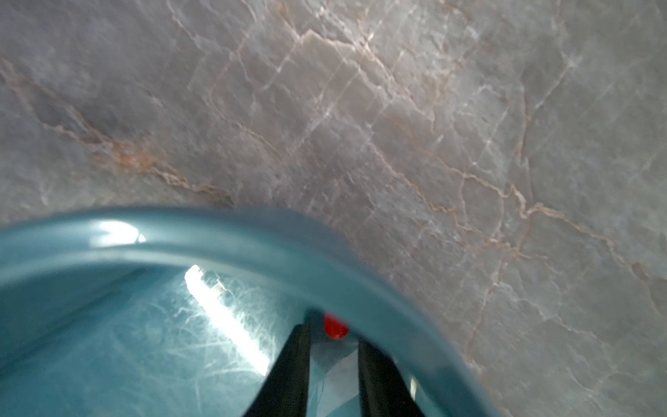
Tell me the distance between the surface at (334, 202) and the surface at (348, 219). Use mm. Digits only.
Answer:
8
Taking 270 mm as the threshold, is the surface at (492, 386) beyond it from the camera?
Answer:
No.
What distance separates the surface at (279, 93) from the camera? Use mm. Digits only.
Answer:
85
